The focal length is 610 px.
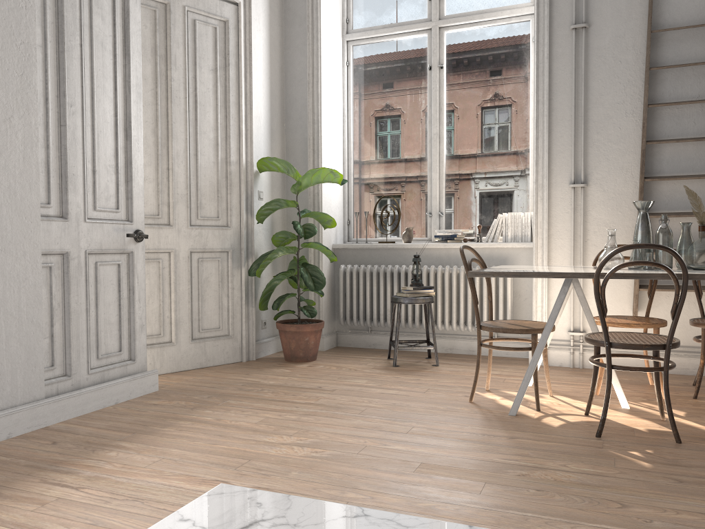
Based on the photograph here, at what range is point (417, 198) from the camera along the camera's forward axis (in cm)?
554

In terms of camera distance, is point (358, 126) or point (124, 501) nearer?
point (124, 501)

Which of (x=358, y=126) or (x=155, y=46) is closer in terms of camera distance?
(x=155, y=46)

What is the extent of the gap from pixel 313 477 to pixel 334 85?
4.02m

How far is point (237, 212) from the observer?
4.81 meters

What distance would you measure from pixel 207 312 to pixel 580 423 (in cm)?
279

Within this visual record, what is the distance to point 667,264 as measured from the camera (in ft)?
10.9

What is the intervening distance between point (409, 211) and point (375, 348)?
1.28 metres

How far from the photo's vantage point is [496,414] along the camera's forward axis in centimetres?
331

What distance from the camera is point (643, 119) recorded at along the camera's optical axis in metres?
4.26

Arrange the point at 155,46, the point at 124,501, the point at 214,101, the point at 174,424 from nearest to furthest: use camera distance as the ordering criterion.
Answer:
the point at 124,501, the point at 174,424, the point at 155,46, the point at 214,101

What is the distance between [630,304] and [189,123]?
137 inches

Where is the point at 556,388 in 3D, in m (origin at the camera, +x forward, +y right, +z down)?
(3.91, 1.31, 0.76)

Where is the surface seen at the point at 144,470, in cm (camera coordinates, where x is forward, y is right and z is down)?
(250, -85, 82)

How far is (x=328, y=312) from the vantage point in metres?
5.49

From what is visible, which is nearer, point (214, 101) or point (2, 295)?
point (2, 295)

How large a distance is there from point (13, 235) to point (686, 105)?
14.1 feet

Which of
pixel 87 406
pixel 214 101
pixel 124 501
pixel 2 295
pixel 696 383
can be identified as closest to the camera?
pixel 124 501

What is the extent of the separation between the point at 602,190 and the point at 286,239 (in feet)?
8.11

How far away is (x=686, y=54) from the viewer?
4238 mm

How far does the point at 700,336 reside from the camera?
385cm

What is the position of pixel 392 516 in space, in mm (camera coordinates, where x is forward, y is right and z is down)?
(1164, 75, 470)

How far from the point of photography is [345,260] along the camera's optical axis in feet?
18.3
